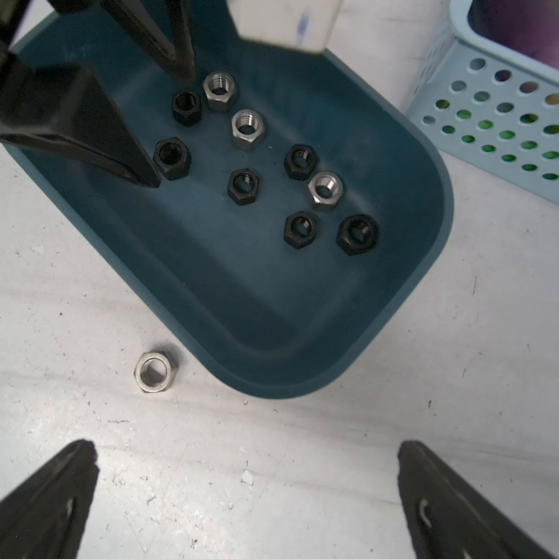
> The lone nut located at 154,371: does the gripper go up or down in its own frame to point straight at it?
Down
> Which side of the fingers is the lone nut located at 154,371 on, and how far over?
Left by 6.3 cm
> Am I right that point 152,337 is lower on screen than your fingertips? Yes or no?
No
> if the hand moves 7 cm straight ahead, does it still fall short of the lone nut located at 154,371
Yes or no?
Yes
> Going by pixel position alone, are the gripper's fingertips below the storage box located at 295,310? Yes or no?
Yes
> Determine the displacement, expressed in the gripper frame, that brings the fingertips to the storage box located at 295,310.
Right by 3.2 cm, down by 2.6 cm and forward by 12.3 cm
